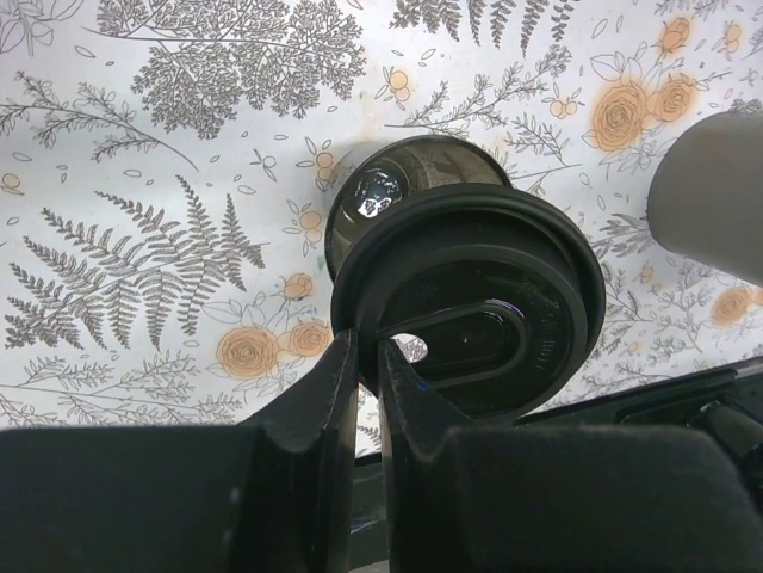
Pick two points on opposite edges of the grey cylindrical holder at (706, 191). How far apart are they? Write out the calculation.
Real size ≈ 9.8 cm
Opposite edges: (705, 118), (705, 263)
Apparent size = 263 − 118 = 145 px
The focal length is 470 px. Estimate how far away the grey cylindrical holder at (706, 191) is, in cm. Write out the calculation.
Depth = focal length × real size ÷ apparent size = 470 × 9.8 ÷ 145 = 31.8 cm
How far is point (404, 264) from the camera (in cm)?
13.2
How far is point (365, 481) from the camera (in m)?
0.39
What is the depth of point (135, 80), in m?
0.23
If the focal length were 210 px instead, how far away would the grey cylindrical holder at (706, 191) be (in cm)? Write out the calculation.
Depth = focal length × real size ÷ apparent size = 210 × 9.8 ÷ 145 = 14.2 cm
